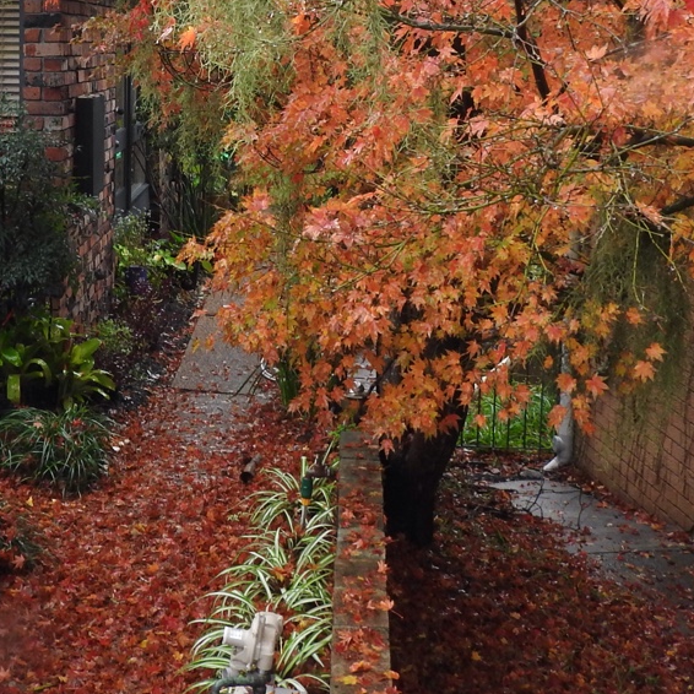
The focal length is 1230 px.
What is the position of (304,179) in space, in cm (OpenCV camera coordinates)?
(-21, -82, 597)

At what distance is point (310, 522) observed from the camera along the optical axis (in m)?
6.49

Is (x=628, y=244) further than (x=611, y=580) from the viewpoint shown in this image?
No

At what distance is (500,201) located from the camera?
16.1 ft

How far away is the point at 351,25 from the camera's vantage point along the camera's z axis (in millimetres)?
5090

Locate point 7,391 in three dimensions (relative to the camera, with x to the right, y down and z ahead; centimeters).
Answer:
(-228, 30, 824)

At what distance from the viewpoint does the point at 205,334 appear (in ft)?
38.2

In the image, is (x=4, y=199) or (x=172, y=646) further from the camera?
(x=4, y=199)

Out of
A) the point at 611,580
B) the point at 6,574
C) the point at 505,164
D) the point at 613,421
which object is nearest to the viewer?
the point at 505,164

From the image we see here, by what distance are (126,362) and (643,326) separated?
5714 mm

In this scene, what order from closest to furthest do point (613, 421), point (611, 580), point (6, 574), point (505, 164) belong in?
point (505, 164) < point (6, 574) < point (611, 580) < point (613, 421)

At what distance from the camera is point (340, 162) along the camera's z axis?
5.38m

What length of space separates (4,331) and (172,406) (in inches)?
67.3

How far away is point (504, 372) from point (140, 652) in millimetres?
2137

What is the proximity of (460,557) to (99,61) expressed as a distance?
17.0 ft

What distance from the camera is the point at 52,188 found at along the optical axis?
8.55m

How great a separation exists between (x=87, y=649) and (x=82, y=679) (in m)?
0.30

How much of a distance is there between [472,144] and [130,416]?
4776 mm

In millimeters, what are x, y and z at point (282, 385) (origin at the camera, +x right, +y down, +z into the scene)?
(-461, 276, 8789)

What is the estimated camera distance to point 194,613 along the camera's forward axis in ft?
19.6

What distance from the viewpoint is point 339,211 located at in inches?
209

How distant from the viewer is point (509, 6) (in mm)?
5686

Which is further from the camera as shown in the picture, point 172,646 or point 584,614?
point 584,614
